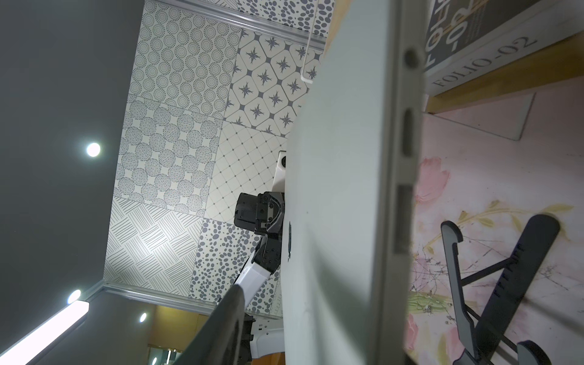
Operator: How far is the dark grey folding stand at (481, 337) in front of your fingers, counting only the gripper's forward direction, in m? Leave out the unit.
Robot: 0.118
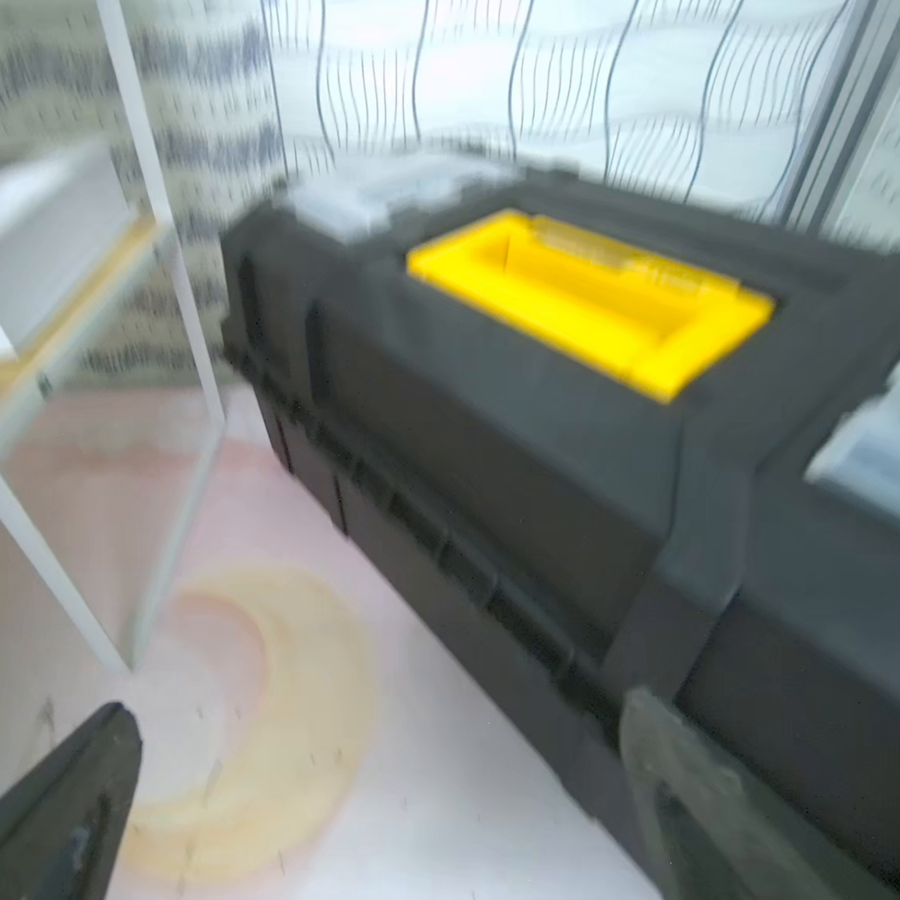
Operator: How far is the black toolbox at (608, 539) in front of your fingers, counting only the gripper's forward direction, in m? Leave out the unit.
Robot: 0.056
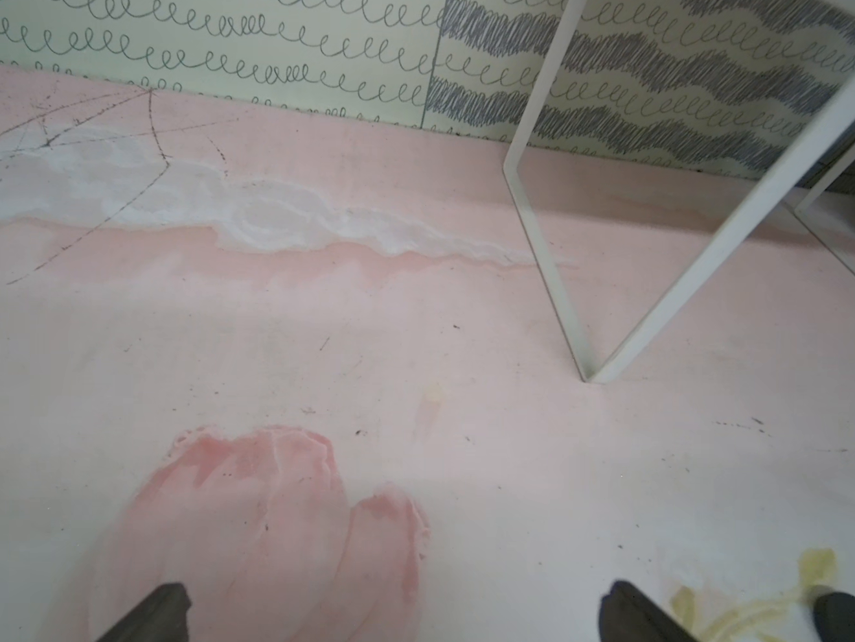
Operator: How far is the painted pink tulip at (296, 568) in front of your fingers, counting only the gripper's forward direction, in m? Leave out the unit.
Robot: 0.042
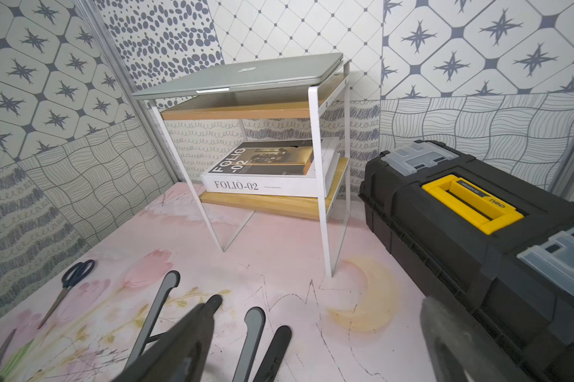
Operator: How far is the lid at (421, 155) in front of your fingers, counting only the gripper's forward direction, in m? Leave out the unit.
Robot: 0.383
